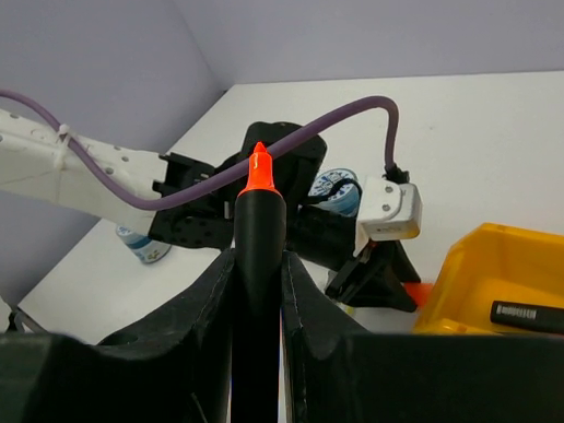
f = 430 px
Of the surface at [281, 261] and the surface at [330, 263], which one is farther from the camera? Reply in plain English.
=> It would be the surface at [330, 263].
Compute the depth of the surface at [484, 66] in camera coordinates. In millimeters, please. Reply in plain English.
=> Estimated at 700mm.
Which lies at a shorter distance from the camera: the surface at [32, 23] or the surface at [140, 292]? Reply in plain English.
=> The surface at [140, 292] is closer.
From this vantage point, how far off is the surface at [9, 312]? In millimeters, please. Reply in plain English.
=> Roughly 514mm.
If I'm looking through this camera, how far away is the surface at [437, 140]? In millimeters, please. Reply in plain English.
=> About 638mm from the camera.
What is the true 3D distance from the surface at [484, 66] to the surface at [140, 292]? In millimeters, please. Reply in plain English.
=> Best guess: 665mm.
